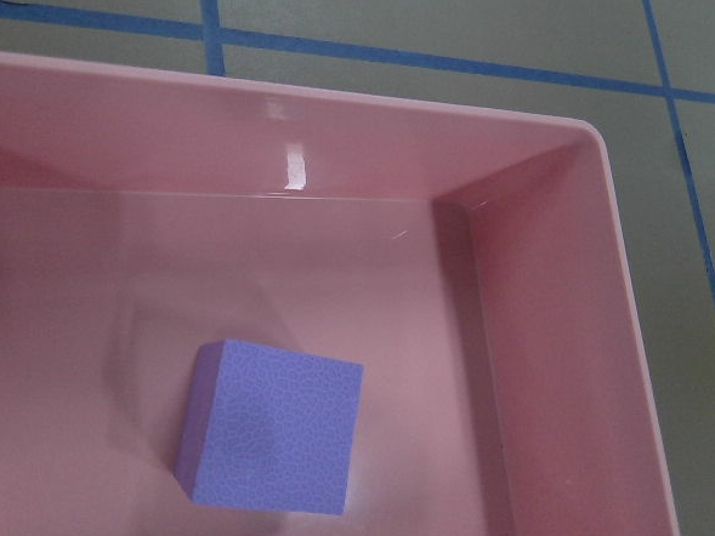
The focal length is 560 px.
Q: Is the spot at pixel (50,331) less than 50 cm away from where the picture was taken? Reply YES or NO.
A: YES
